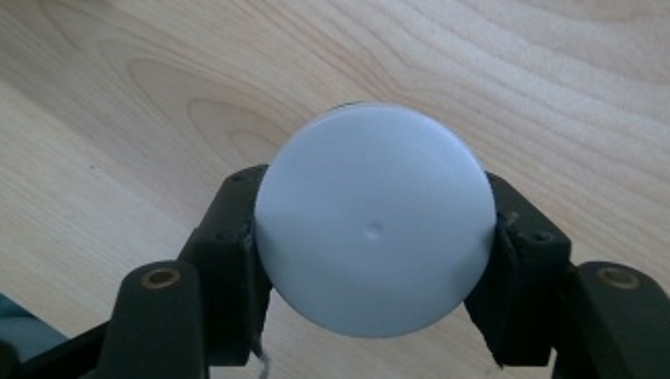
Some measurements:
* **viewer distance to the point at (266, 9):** 0.17 m
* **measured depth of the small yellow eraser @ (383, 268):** can't see any small yellow eraser
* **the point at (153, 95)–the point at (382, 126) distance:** 0.13 m
